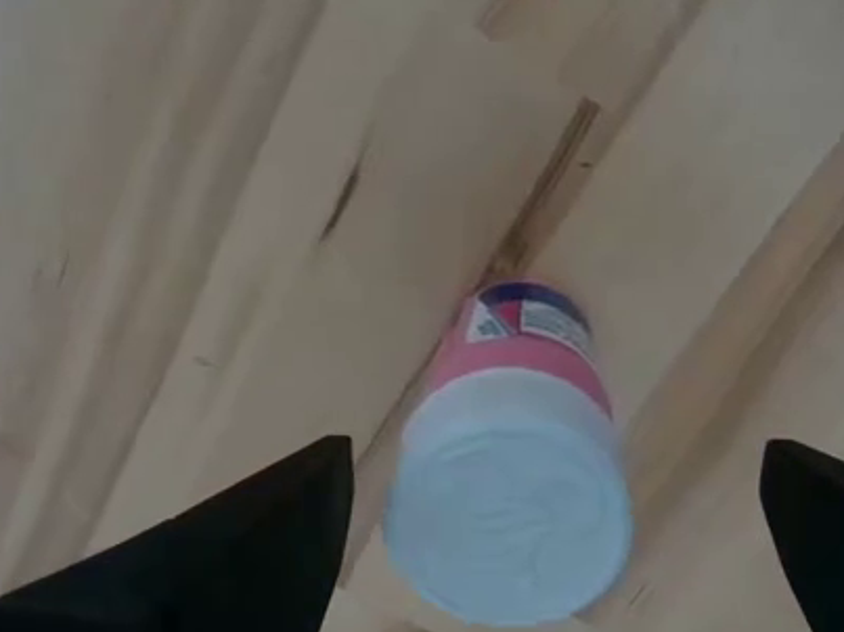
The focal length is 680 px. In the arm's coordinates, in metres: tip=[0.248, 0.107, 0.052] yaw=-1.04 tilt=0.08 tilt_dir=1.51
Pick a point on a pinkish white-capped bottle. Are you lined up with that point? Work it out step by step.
Pinkish white-capped bottle: pixel (509, 497)
Spot straight below the gripper: (572, 476)
Error right in the picture ≈ -0.009 m
Error up in the picture ≈ 0.003 m
Picture right, in the arm's axes = (cos(yaw), sin(yaw)) = (cos(-1.04), sin(-1.04)) = (0.506, -0.862)
Picture up, in the arm's axes = (-sin(yaw), cos(yaw)) = (0.862, 0.506)
Move = error right × picture right + error up × picture up = -0.009 × (0.506, -0.862) + 0.003 × (0.862, 0.506) = (-0.002, 0.009) m
New position = tip + move = (0.248, 0.107) + (-0.002, 0.009) = (0.246, 0.116) m
Length of the move = √((-0.002)² + 0.009²) = 0.009 m
Lined up (within 0.02 m)? 0.009 < 0.02, so yes
